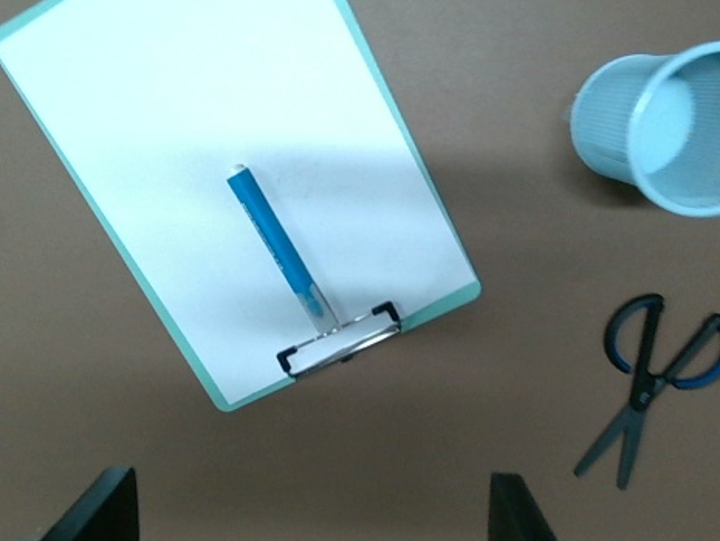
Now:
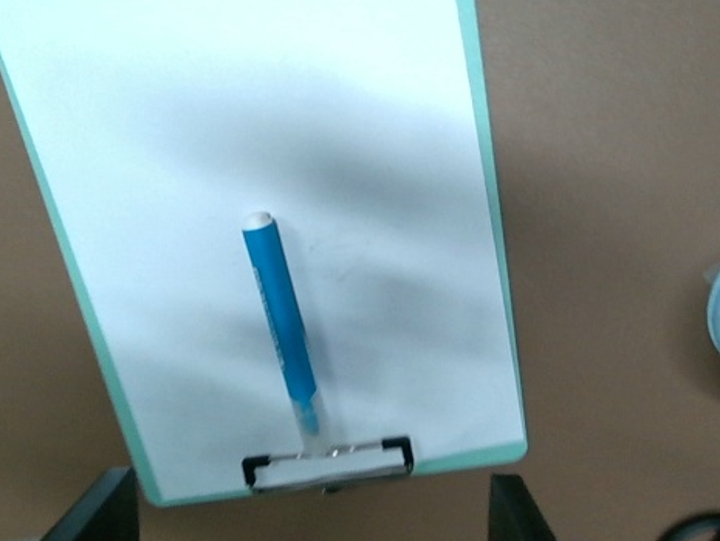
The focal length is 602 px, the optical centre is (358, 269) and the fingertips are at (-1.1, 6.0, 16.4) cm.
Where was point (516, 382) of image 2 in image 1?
[456, 239]
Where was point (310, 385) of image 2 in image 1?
[306, 278]
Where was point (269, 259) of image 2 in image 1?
[250, 193]
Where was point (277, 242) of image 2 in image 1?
[253, 181]
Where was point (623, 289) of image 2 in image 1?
[508, 145]
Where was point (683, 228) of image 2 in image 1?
[535, 88]
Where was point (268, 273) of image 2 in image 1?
[252, 204]
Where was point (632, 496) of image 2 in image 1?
[572, 301]
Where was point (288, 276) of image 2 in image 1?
[267, 203]
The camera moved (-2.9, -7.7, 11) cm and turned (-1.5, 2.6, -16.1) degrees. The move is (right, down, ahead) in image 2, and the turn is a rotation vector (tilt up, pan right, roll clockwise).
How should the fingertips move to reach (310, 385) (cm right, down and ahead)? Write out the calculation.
Match in image 1: (306, 278)
Lens distortion: small
Corrected for the turn = (306, 278) rotated by (1.5, -2.6, 16.1) degrees = (280, 244)
Shift in y = 244 − 385 = -141 px
Pixels from centre = 244 − 269 = -25 px
Depth = (focal length × move down − pixels from centre × move ahead) / shift = (602 × (-7.7) − (-25) × 11) / (-141) = (-4635.4 − (-275)) / (-141) = -4360.4 / (-141) = 30.9 cm
Right of the camera = (x − centre x) × depth / focal length = (310 − 358) × 30.9 / 602 = -2.5 cm
Down from the camera = (y − centre y) × depth / focal length = (385 − 269) × 30.9 / 602 = 6.0 cm
From the fingertips = (right, down, depth) − fingertips = (-2.5, 6.0, 30.9) − (-1.1, 6.0, 16.4) = (-1.4, 0.0, 14.5) cm
Would the fingertips close on that exact spot? no
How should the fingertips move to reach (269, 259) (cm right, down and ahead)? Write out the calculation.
Match in image 1: (250, 193)
Lens distortion: small
Corrected for the turn = (250, 193) rotated by (1.5, -2.6, 16.1) degrees = (249, 145)
Shift in y = 145 − 259 = -114 px
Pixels from centre = 145 − 269 = -124 px
Depth = (focal length × move down − pixels from centre × move ahead) / shift = (602 × (-7.7) − (-124) × 11) / (-114) = (-4635.4 − (-1364)) / (-114) = -3271.4 / (-114) = 28.7 cm
Right of the camera = (x − centre x) × depth / focal length = (269 − 358) × 28.7 / 602 = -4.2 cm
Down from the camera = (y − centre y) × depth / focal length = (259 − 269) × 28.7 / 602 = -0.5 cm
From the fingertips = (right, down, depth) − fingertips = (-4.2, -0.5, 28.7) − (-1.1, 6.0, 16.4) = (-3.1, -6.5, 12.3) cm
Would the fingertips close on that exact spot? no
